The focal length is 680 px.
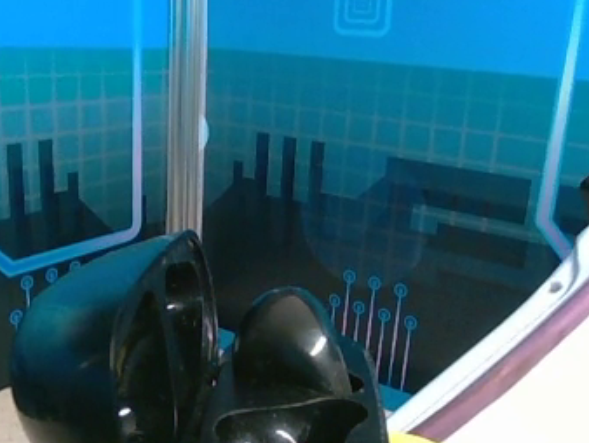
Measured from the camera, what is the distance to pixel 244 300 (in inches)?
39.64

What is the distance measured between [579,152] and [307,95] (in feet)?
1.108

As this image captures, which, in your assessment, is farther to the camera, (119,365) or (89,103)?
(89,103)

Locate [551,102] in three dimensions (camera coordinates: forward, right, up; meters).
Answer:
(0.725, 0.273, 0.127)

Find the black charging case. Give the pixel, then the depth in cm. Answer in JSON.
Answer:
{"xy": [246, 403], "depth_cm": 7.5}

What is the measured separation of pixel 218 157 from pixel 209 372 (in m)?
0.902

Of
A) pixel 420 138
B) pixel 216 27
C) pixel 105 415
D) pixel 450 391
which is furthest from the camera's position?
pixel 216 27

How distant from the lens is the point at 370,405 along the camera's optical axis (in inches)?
3.04

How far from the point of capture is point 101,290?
0.070 metres

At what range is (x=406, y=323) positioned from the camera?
86.9cm

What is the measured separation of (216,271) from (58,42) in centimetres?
40.1

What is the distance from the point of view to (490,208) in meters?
0.782

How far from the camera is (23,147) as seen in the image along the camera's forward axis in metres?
0.777

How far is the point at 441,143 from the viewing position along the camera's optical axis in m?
0.797

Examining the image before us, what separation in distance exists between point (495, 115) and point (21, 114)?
0.535 metres

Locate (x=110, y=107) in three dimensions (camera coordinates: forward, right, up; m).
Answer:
(0.877, -0.239, 0.148)

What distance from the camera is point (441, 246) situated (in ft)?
2.698

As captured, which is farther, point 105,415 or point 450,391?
point 450,391
